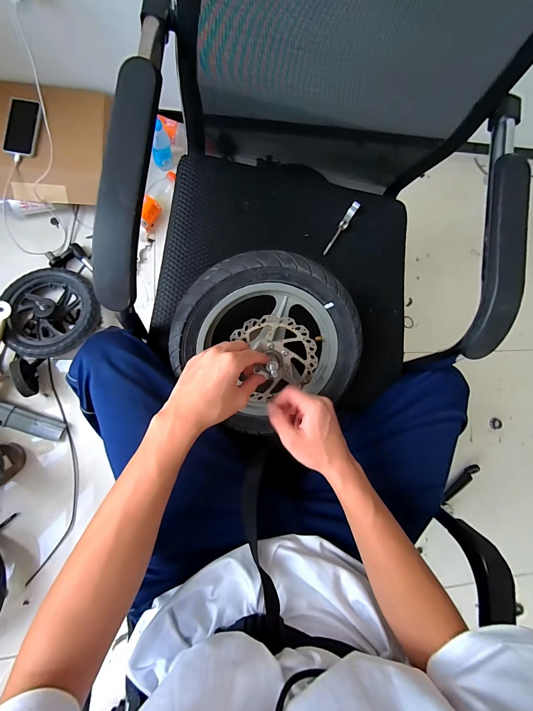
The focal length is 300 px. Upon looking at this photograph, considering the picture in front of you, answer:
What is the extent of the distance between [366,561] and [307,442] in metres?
0.153

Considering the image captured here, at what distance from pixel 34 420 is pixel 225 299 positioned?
2.538 feet

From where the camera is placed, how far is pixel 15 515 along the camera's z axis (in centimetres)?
85.1

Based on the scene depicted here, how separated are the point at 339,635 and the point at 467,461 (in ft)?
3.187

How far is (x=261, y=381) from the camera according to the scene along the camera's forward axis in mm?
415

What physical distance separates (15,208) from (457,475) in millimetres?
1637

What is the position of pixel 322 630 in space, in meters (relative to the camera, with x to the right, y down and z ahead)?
(0.061, 0.304, 0.359)

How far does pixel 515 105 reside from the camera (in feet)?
1.382

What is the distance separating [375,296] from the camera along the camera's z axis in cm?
58.0

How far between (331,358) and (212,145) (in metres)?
0.905

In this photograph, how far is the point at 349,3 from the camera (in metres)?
0.364

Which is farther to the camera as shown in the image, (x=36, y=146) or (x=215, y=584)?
(x=36, y=146)

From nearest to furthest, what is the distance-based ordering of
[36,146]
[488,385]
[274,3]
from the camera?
[274,3] < [36,146] < [488,385]

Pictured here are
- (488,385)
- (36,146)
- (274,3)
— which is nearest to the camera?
(274,3)

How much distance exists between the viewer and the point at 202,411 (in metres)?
0.332

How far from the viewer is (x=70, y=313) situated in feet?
2.864

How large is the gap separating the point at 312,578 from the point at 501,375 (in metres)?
1.129

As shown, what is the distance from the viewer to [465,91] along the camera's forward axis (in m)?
0.419

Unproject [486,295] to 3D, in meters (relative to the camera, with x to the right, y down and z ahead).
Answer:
(0.294, -0.083, 0.411)

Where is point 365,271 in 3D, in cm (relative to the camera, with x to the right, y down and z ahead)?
(19.1, -16.7, 58.5)

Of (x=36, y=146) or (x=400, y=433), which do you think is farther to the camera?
(x=36, y=146)

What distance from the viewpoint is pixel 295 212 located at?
0.561 m

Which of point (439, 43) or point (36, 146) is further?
point (36, 146)
